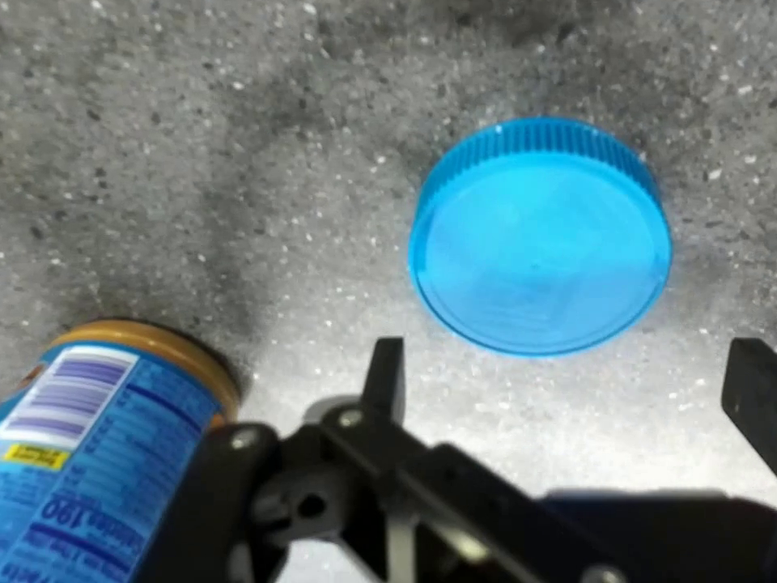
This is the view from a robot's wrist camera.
Need to know the nearer one: the grey table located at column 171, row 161 or the blue lid.
The blue lid

With the gripper opened to 4 centimetres, will the blue lid fit between the fingers? Answer yes or no.
No

Give me the depth of the jar. Report lengths in centimetres. No need to be exact. Don't use digits.
Seventeen centimetres

